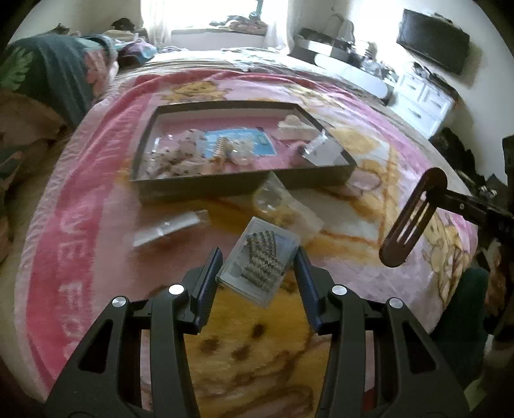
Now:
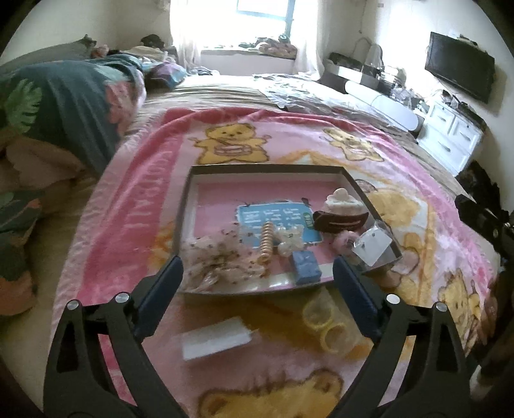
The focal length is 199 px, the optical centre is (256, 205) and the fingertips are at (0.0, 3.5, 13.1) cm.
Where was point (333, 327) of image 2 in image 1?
[287, 212]
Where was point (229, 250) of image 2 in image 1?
[184, 153]
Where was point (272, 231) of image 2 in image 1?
[225, 143]
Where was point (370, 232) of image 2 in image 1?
[320, 141]
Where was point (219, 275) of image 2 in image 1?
[173, 170]
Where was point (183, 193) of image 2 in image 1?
[148, 124]
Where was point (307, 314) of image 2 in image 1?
[257, 200]
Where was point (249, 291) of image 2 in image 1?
[199, 175]
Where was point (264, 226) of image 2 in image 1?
[219, 140]
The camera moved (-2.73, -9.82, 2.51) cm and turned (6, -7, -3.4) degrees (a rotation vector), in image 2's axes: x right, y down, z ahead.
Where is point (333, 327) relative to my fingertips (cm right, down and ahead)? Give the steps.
Match in image 1: (287, 212)
Lens distortion: too large to triangulate
Estimated depth ≈ 17.1 cm
Right of the camera ≈ 8.2 cm
Down from the camera ≈ 13.1 cm
From the fingertips = (right, down, depth) - fingertips = (8.2, 13.1, 17.1) - (0.0, 3.5, 13.1) = (8.2, 9.6, 4.0) cm
Between the fingers? no
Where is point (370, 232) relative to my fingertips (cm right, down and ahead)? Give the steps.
Match in image 1: (320, 141)
Lens distortion: too large to triangulate
Estimated depth ≈ 24.9 cm
Right of the camera ≈ 16.3 cm
Down from the camera ≈ 4.0 cm
From the fingertips = (right, down, depth) - fingertips = (16.3, 4.0, 24.9) - (0.0, 3.5, 13.1) = (16.3, 0.5, 11.8) cm
Between the fingers? no
